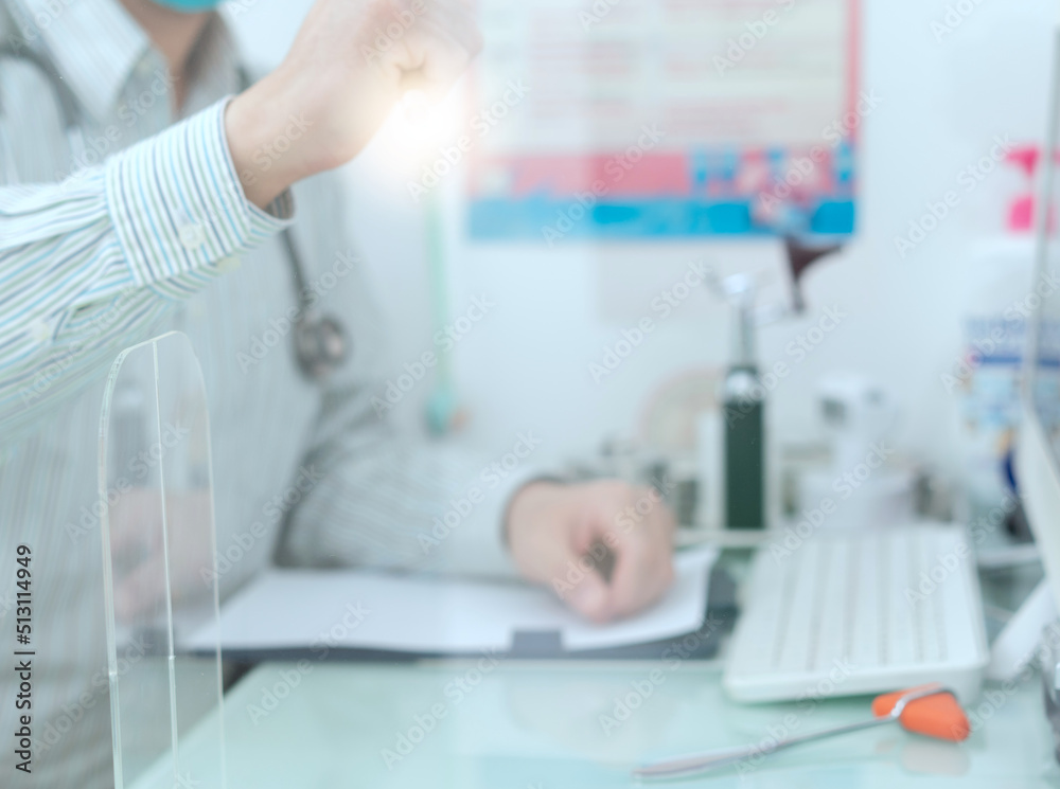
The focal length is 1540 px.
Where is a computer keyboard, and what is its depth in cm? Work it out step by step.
Position in the image: (860, 616)
Edges: (732, 638), (978, 595)
Span in the image = √((978 - 732)² + (638 - 595)²) = 250 px
Physical span ≈ 15.8 cm
Distance = focal length × physical span / span in the image = 1540 × 15.8 / 250 = 97.3 cm
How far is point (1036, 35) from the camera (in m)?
1.270
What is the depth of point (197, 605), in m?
0.793
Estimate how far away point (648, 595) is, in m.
1.030
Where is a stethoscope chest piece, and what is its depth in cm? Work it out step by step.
Position in the image: (319, 345)
Edges: (314, 315), (322, 379)
Span in the image = √((322 - 314)² + (379 - 315)²) = 64 px
Physical span ≈ 5.0 cm
Distance = focal length × physical span / span in the image = 1540 × 5.0 / 64 = 120.3 cm
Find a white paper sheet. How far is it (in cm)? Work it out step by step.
Position in the image: (434, 612)
Edges: (183, 646), (705, 608)
Span in the image = √((705 - 183)² + (646 - 608)²) = 523 px
Physical span ≈ 35.0 cm
Distance = focal length × physical span / span in the image = 1540 × 35.0 / 523 = 103.1 cm
